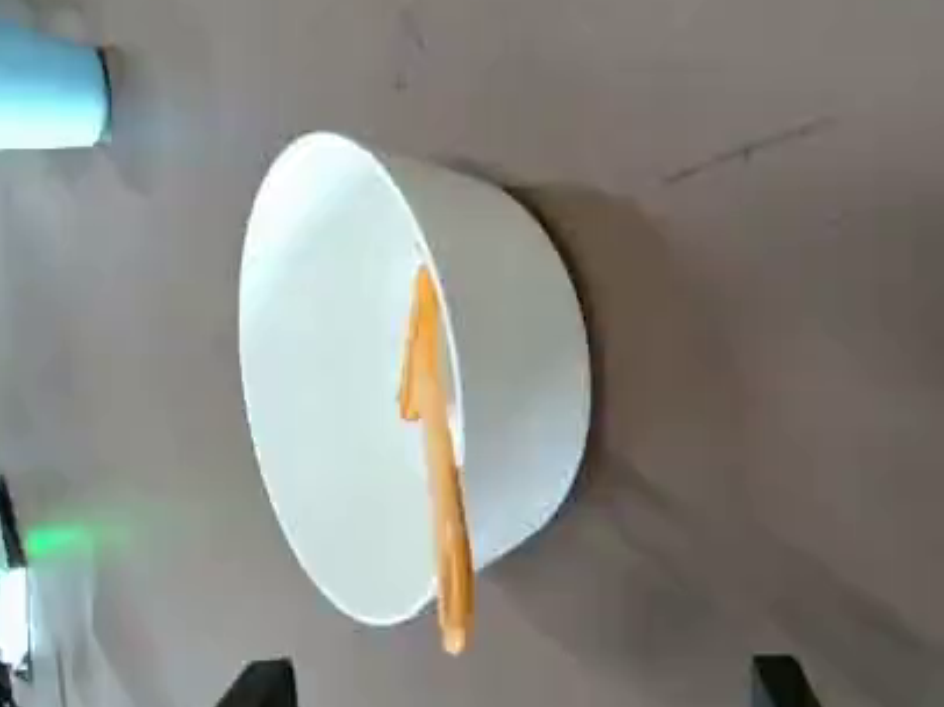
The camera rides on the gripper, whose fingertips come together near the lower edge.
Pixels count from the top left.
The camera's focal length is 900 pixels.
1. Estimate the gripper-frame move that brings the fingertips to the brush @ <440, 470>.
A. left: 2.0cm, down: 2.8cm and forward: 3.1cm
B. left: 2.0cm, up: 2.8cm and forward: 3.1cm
B.
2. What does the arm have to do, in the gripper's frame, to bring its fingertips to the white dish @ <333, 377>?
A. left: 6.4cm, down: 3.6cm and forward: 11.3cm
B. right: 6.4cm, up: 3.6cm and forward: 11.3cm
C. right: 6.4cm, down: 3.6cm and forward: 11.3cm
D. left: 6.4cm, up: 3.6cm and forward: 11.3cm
D.
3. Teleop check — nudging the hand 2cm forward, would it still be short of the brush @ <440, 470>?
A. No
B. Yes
B.
